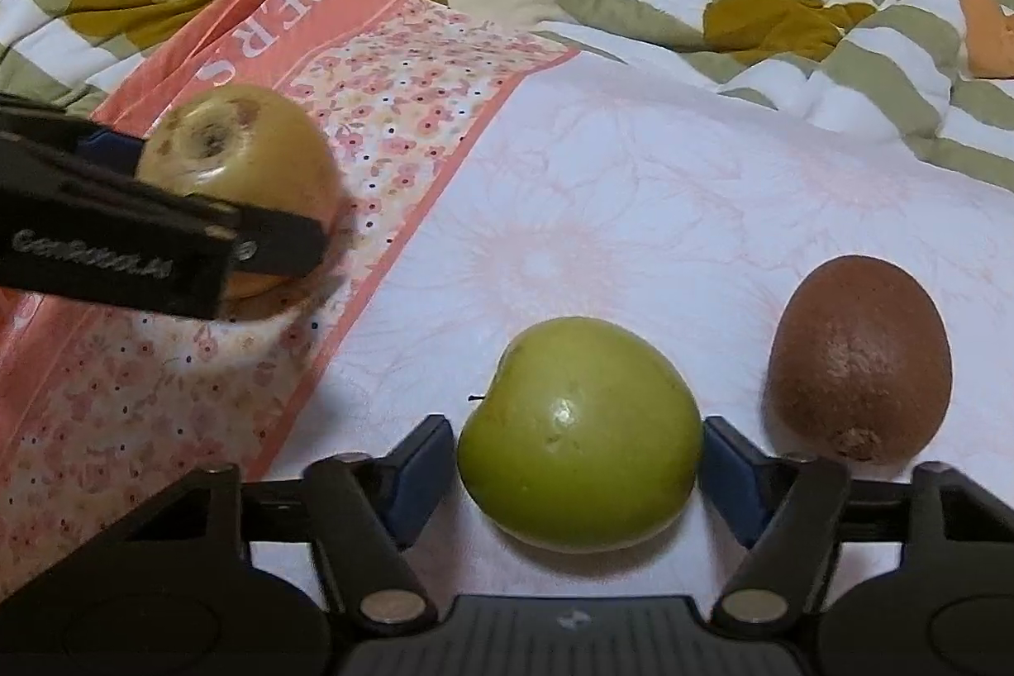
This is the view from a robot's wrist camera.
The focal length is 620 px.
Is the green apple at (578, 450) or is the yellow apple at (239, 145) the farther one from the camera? yellow apple
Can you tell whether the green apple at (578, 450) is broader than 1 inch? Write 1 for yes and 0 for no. 1
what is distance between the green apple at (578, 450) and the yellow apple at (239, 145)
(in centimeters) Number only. 13.2
